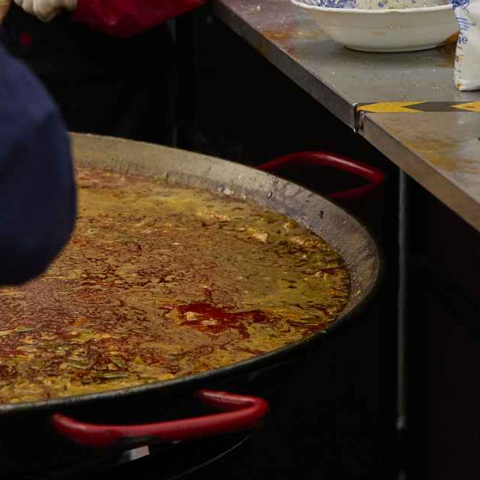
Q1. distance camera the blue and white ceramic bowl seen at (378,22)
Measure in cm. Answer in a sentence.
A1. From where the picture was taken, the blue and white ceramic bowl seen at (378,22) is about 248.2 cm away.

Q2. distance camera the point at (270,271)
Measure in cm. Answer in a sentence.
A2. From where the picture was taken, the point at (270,271) is about 229.8 cm away.

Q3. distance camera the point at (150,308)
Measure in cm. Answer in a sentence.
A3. From where the picture was taken, the point at (150,308) is about 221.8 cm away.

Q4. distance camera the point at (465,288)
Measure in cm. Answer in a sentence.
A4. From where the picture was taken, the point at (465,288) is about 232.8 cm away.

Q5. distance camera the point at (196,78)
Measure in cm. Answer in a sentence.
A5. From where the picture was taken, the point at (196,78) is about 317.6 cm away.

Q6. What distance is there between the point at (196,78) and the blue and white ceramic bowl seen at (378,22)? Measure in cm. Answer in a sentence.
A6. The estimated distance from the blue and white ceramic bowl seen at (378,22) to the point at (196,78) is 71.5 cm.

